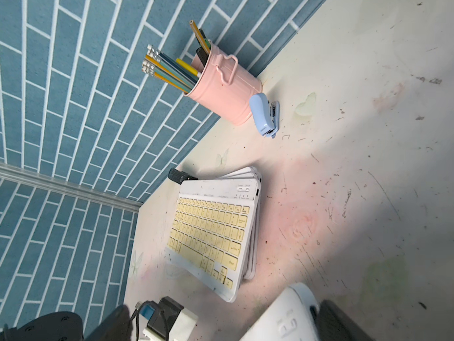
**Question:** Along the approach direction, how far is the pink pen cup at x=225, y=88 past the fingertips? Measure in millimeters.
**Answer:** 338

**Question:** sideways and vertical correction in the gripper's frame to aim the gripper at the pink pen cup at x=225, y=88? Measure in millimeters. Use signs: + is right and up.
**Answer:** +9, +57

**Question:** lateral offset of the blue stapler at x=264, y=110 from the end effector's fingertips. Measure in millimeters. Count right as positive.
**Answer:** +67

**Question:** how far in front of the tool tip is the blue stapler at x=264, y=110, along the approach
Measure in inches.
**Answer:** 11.1

